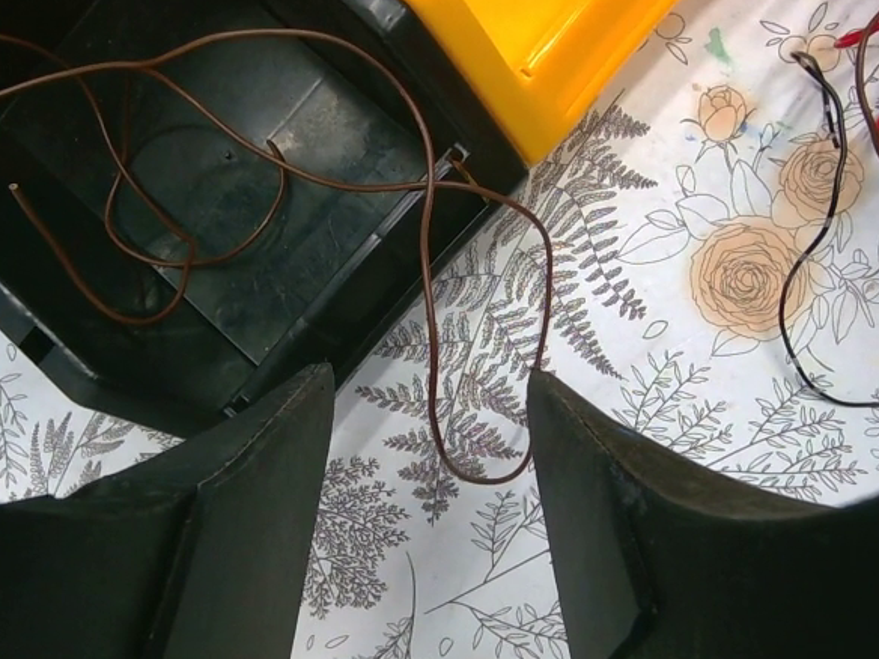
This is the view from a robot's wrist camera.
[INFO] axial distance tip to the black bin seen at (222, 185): 8.9 cm
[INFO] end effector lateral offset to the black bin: left 7.6 cm
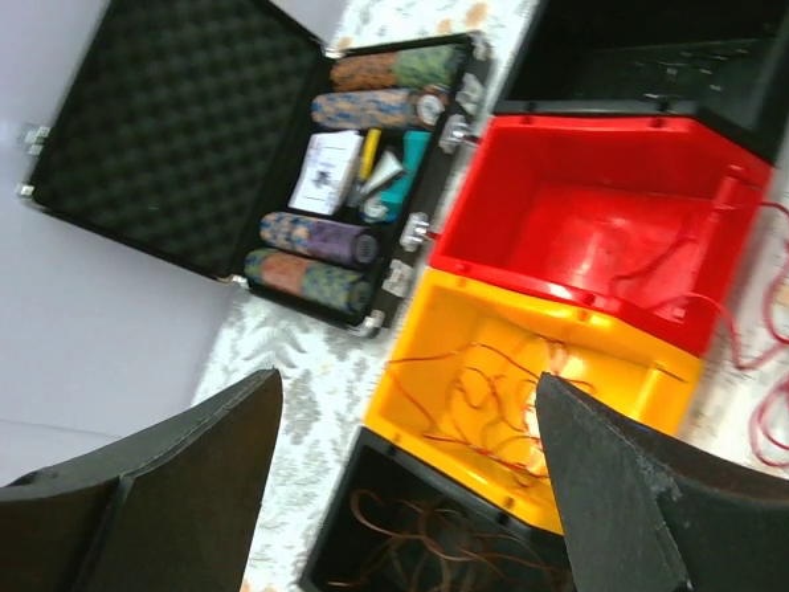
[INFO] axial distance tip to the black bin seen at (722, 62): 29.3 cm
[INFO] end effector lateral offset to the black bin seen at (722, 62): right 21.8 cm
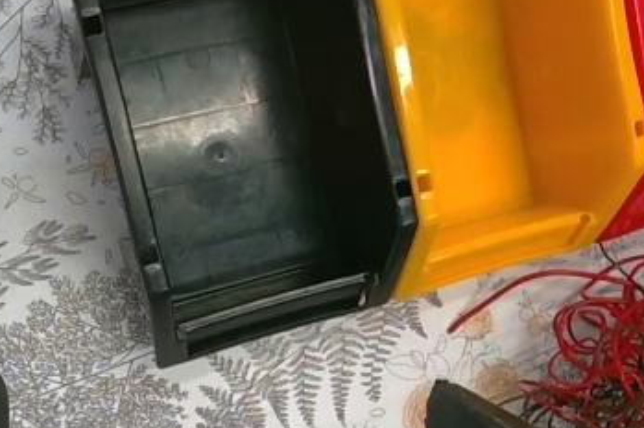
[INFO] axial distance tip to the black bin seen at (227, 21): 25.6 cm
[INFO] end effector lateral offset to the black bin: right 0.2 cm
